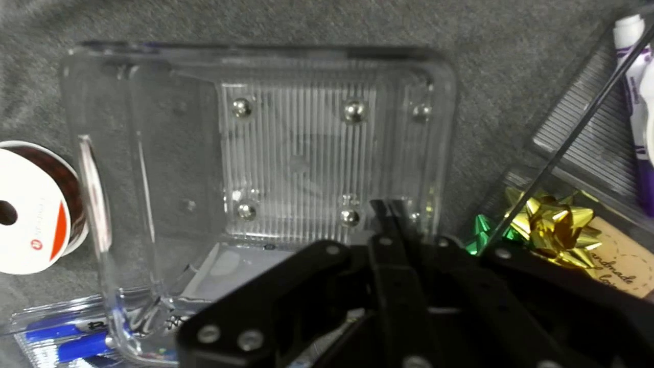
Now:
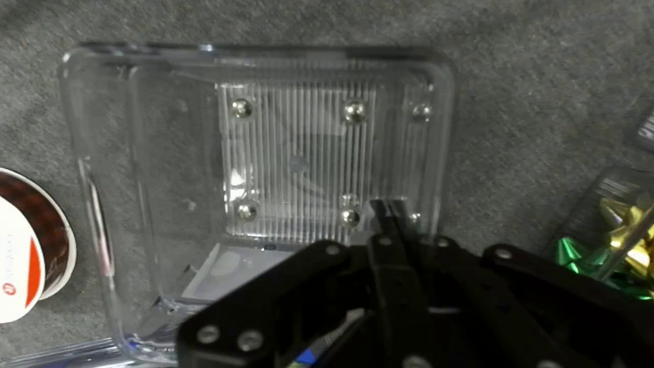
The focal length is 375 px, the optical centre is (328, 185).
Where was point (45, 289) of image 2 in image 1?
[67, 246]
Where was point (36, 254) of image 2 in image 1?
[64, 215]
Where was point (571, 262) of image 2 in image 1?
[481, 232]
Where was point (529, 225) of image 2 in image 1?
[456, 205]
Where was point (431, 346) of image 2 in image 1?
on the gripper
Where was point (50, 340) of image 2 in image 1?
[61, 294]
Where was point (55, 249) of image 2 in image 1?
[77, 213]
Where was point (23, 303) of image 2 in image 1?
[48, 257]
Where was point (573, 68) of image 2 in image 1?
[488, 90]
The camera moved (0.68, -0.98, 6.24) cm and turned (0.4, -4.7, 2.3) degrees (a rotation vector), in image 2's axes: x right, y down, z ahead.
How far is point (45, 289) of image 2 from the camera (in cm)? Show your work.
In image 1: (67, 246)
Lens distortion: small
With the camera's turn undone = (67, 246) rotated by (-0.4, 4.7, -2.3) degrees = (113, 255)
Disparity in x = 113 - 45 = 68 px
Pixels from centre = 113 - 328 = -215 px
Depth = (focal length · move right - pixels from centre · move ahead) / disparity = (375 · 0.68 - (-215) · 6.24) / 68 = (255 - (-1341.6)) / 68 = 1596.6 / 68 = 23.5 cm
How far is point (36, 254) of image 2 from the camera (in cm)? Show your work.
In image 1: (64, 215)
Lens distortion: small
With the camera's turn undone = (64, 215) rotated by (-0.4, 4.7, -2.3) degrees = (109, 225)
Disparity in x = 109 - 36 = 73 px
Pixels from centre = 109 - 328 = -219 px
Depth = (focal length · move right - pixels from centre · move ahead) / disparity = (375 · 0.68 - (-219) · 6.24) / 73 = (255 - (-1366.56)) / 73 = 1621.56 / 73 = 22.2 cm
